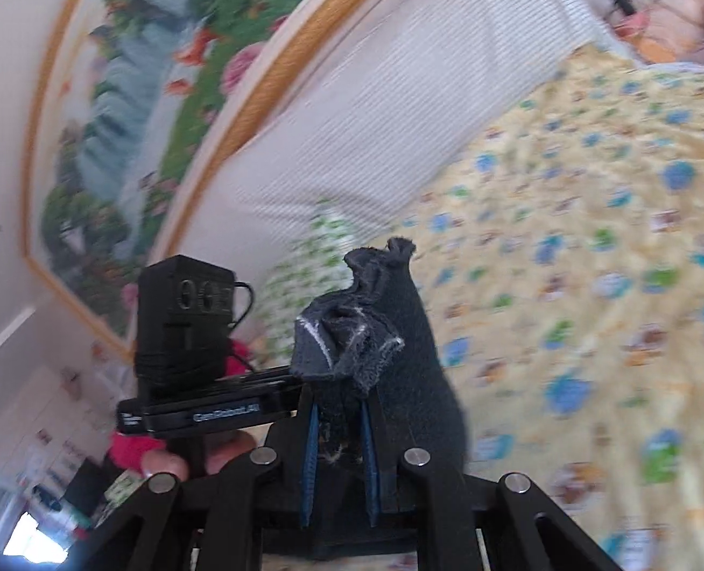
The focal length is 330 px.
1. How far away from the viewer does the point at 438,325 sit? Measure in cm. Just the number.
36.0
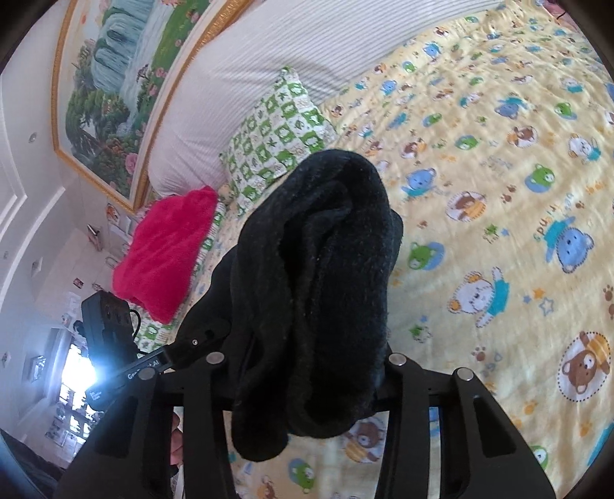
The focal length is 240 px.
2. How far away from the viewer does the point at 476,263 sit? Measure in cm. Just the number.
11.0
